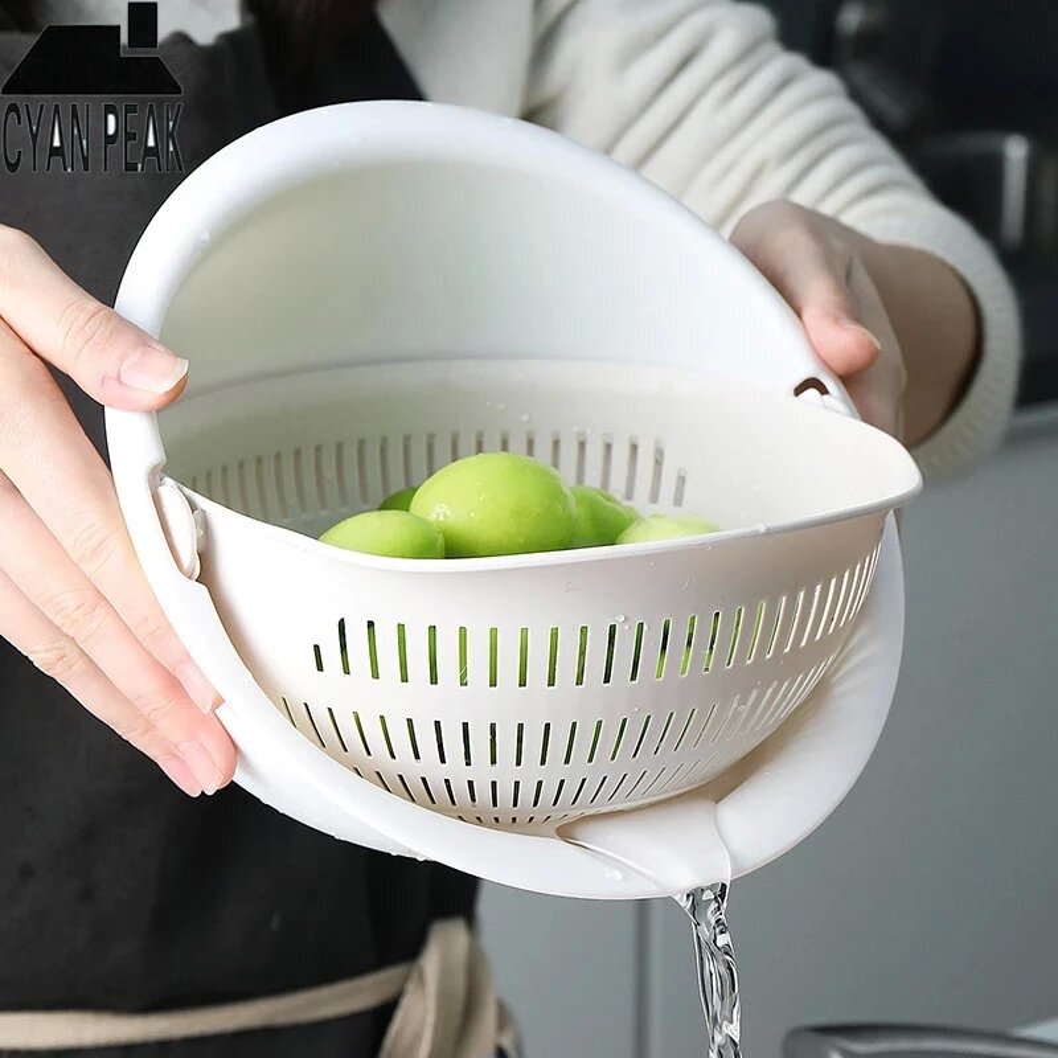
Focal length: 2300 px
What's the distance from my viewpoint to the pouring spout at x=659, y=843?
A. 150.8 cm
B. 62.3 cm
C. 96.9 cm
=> B. 62.3 cm
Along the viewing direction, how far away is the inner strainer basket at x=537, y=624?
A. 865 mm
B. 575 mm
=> B. 575 mm
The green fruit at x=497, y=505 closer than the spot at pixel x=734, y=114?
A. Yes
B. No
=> A. Yes
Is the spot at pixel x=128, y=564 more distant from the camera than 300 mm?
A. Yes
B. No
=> A. Yes
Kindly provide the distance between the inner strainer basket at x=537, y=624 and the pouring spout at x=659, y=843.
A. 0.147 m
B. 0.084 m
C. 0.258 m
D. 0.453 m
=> B. 0.084 m
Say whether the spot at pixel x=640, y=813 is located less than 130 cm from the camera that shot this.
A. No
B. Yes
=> B. Yes
